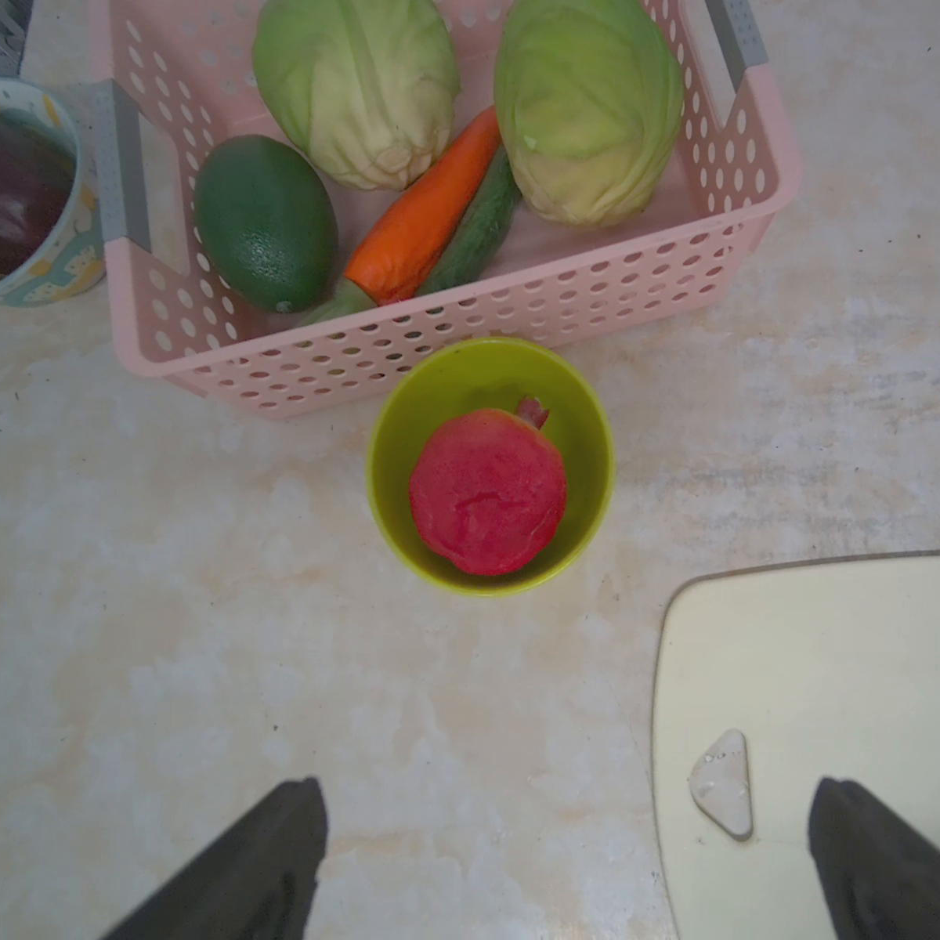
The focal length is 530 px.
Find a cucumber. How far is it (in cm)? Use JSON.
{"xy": [483, 226], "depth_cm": 28.3}
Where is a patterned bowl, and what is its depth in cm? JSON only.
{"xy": [66, 265], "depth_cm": 27.8}
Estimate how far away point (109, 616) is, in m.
0.279
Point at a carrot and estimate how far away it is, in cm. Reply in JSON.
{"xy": [400, 249], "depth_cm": 27.3}
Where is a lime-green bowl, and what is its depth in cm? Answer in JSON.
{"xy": [479, 374], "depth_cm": 25.5}
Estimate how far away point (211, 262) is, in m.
0.276
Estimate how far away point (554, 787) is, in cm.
25.3
